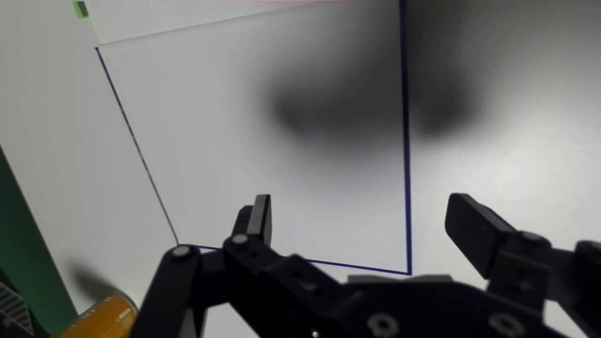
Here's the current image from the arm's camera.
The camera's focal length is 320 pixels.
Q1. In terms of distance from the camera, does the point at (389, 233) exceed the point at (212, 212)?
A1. No

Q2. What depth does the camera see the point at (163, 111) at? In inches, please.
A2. Somewhere near 11.4in.

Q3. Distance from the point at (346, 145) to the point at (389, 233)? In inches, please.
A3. roughly 3.0in

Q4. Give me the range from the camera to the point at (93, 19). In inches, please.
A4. 11.2in or so.

